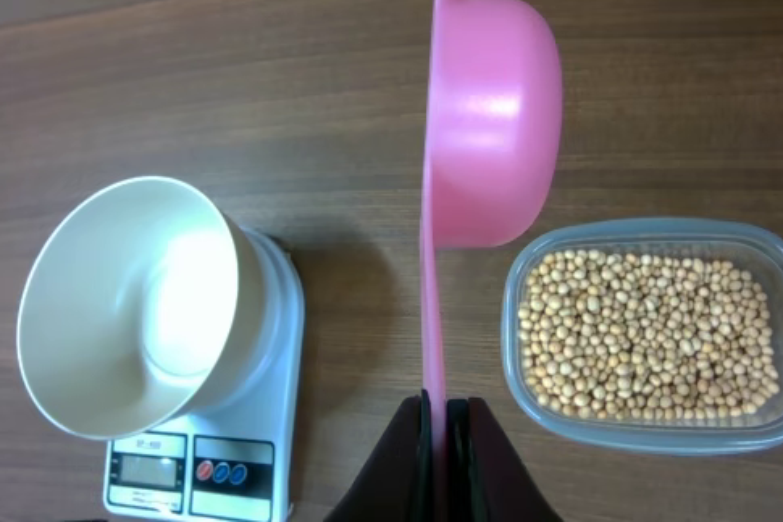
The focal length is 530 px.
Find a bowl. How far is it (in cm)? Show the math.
Position in the image: (675, 238)
Opposite edges: (665, 218), (665, 453)
Size in pixels = 453 − 218 = 235 px
True size ≈ 12.1 cm
Distance = focal length × true size ÷ size in pixels = 530 × 12.1 ÷ 235 = 27.3 cm
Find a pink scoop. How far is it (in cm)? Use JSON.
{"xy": [496, 79], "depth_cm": 11.2}
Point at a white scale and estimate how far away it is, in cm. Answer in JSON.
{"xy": [199, 471], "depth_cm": 37.4}
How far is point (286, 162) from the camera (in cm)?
45.2
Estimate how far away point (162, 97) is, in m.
0.511
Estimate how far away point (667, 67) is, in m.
0.389
